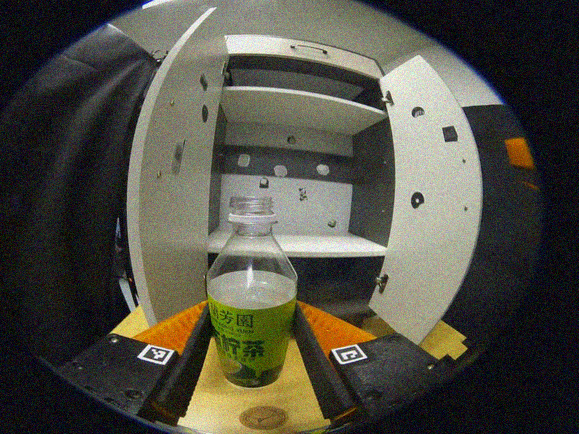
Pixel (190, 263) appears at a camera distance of 0.270 m.
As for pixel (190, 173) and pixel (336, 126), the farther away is pixel (336, 126).
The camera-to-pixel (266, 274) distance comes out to 0.108 m.
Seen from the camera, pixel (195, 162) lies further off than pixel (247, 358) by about 0.165 m.
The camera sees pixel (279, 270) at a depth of 0.114 m.
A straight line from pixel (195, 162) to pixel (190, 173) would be 0.025 m long.
